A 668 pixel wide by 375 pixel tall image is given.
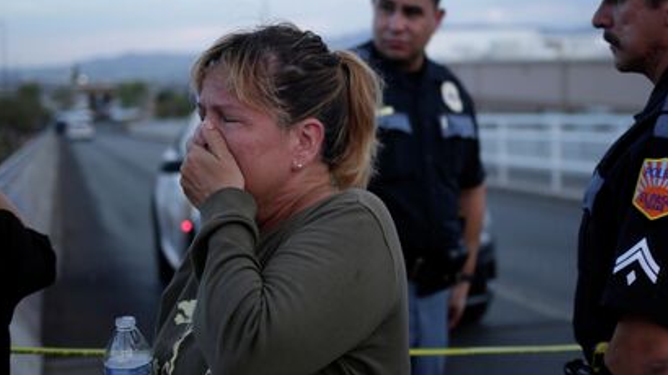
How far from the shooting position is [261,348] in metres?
1.72

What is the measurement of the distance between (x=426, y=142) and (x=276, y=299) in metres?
2.39

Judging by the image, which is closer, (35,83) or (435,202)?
(435,202)

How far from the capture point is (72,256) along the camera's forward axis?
40.1ft

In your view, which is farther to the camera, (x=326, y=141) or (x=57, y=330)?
(x=57, y=330)

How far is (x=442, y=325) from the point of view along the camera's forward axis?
13.6 ft

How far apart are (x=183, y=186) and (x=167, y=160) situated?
7.85 meters

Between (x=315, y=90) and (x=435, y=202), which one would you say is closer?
(x=315, y=90)

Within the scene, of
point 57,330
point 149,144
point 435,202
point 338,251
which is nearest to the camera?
point 338,251

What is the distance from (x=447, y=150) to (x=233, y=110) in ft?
7.47

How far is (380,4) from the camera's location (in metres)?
4.35

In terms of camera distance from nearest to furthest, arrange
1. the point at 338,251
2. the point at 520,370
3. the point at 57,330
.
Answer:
1. the point at 338,251
2. the point at 520,370
3. the point at 57,330

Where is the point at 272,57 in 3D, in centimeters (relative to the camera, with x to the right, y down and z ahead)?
(-13, -27, 199)

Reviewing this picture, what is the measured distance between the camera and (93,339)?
7.53 m

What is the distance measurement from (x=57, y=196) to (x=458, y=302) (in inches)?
728

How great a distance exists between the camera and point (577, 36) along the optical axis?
191 feet

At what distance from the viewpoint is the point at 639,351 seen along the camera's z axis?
81.6 inches

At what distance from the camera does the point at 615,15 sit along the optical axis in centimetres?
240

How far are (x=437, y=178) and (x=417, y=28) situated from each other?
26.8 inches

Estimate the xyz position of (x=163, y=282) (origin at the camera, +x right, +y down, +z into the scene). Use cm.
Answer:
(-180, 101, 1006)

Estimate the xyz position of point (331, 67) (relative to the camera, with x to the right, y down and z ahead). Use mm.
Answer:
(-5, -259, 2074)

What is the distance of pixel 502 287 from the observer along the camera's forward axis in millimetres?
9414

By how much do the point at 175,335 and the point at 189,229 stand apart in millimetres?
5755
